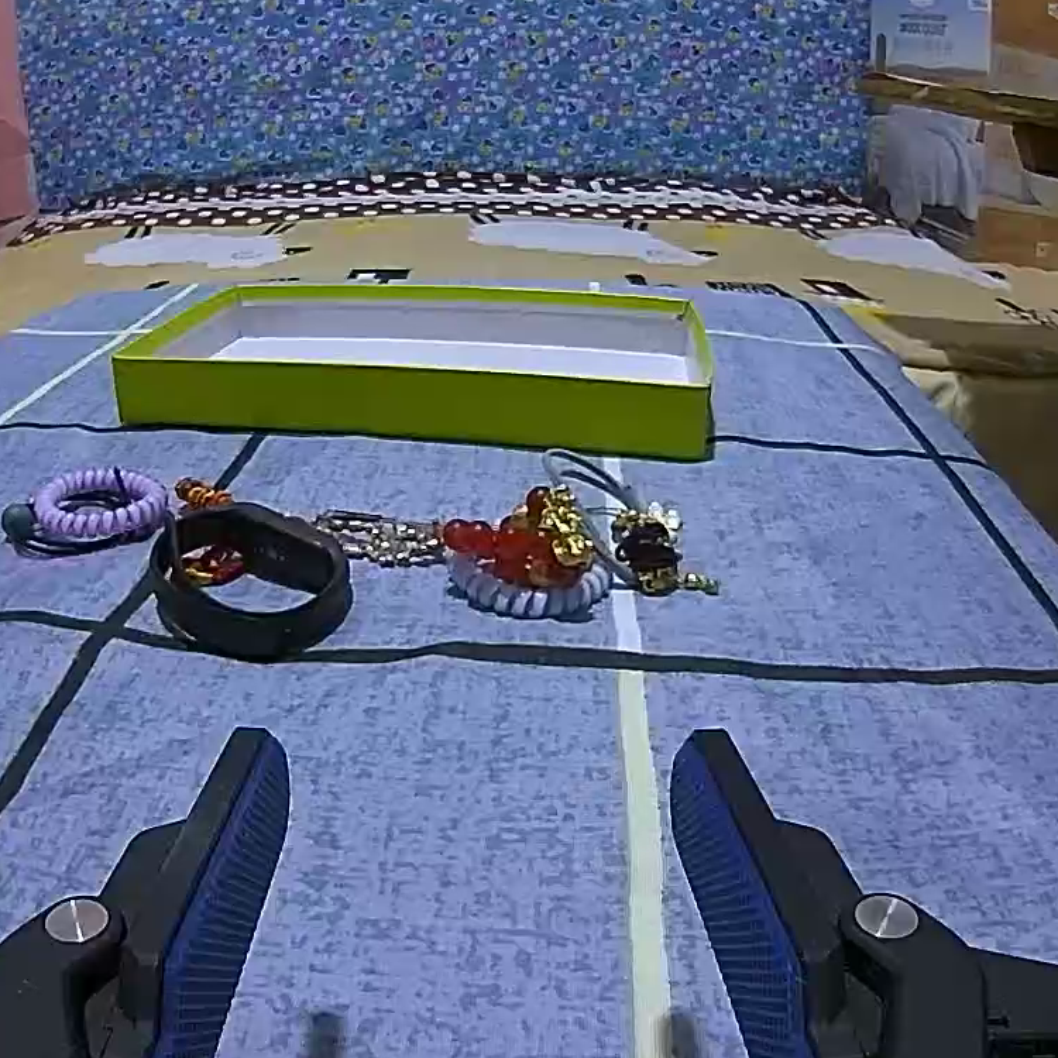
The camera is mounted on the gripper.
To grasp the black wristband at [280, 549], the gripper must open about 6.0 centimeters.
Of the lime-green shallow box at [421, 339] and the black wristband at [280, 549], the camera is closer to the black wristband.
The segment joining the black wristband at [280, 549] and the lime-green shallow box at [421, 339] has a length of 26.3 centimeters.
